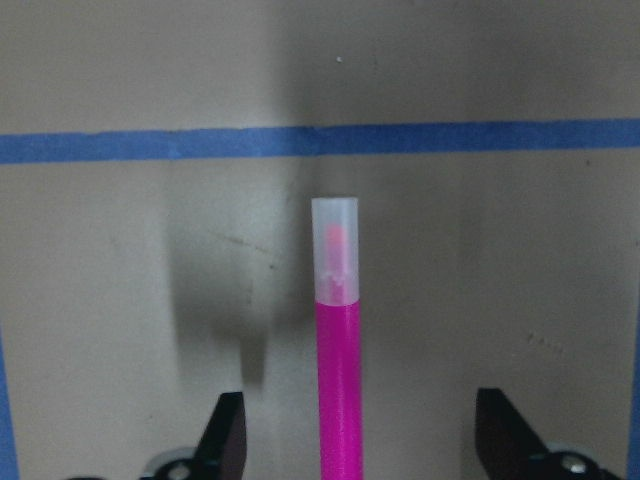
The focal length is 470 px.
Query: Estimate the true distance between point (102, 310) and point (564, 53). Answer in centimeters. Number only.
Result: 18.6
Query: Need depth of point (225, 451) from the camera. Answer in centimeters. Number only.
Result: 11.4
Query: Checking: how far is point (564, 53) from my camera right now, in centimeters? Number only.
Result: 15.6
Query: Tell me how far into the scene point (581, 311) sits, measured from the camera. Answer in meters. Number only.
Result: 0.176
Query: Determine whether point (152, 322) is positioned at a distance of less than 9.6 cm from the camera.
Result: No.
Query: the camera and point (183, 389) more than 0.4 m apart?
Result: No.
